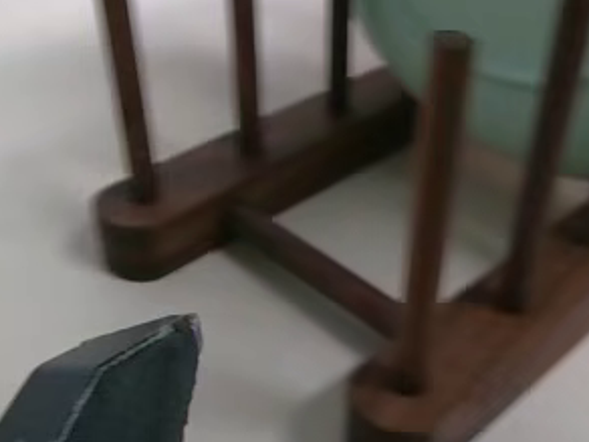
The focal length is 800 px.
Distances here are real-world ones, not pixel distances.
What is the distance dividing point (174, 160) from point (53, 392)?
6.54 inches

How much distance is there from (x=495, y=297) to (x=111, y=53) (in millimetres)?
107

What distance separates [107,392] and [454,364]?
107 mm

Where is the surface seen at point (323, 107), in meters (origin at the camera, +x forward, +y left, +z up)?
(0.263, -0.010, 0.036)

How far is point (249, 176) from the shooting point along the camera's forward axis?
0.764 ft

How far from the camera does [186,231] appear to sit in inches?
8.74

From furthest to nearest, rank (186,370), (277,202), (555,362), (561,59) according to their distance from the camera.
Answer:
1. (277,202)
2. (555,362)
3. (561,59)
4. (186,370)

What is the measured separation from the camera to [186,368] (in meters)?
0.101

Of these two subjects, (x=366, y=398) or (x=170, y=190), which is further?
(x=170, y=190)

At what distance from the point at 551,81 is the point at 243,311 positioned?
0.099m

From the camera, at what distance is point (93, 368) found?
78mm

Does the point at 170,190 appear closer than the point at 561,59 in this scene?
No

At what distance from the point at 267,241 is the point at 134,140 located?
0.043 m

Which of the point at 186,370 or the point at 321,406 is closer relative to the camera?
the point at 186,370

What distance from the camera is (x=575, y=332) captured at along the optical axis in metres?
0.193

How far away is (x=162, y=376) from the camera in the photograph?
0.092 meters

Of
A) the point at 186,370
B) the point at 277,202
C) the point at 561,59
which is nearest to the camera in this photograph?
the point at 186,370

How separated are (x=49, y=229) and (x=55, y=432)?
176mm

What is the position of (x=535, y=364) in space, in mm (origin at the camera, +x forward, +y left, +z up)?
(180, -56, -34)

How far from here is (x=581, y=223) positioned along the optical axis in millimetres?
208

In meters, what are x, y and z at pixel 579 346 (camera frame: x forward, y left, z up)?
(0.197, -0.073, -0.032)

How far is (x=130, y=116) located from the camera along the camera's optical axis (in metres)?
0.206

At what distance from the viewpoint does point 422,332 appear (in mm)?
156
